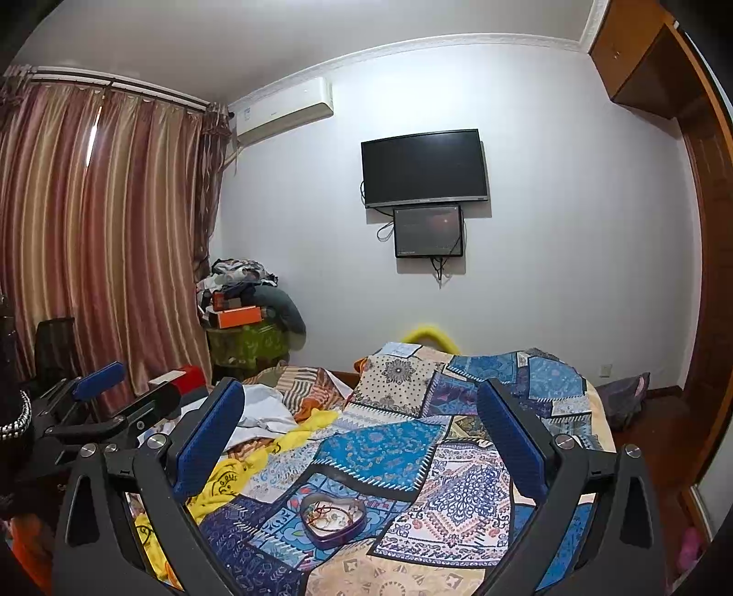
The distance from the camera to the point at (183,180) comes out to 1.76 m.
Of the point at (457,460) and the point at (200,175), the shallower in depth is the point at (457,460).
Measured in 3D, the distance from the point at (375,218) to the point at (219,482) is 1.59 m.
The distance from the camera to the point at (219,482) comes out to 0.58 m.
Between the point at (170,345) and the point at (586,219), the object deeper in the scene is the point at (170,345).
